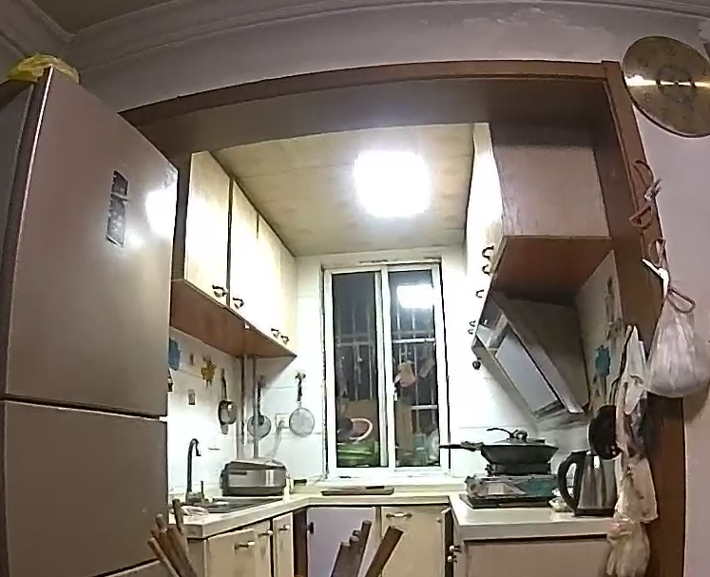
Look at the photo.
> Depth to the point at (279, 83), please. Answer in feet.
I'd say 5.7 feet.
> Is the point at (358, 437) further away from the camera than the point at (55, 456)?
Yes.
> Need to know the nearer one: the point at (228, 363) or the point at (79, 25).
Should be the point at (79, 25).
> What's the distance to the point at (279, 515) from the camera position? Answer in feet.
Looks like 8.1 feet.
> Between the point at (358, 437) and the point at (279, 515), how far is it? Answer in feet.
Looks like 4.0 feet.
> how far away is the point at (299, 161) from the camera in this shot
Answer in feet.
I'd estimate 8.8 feet.
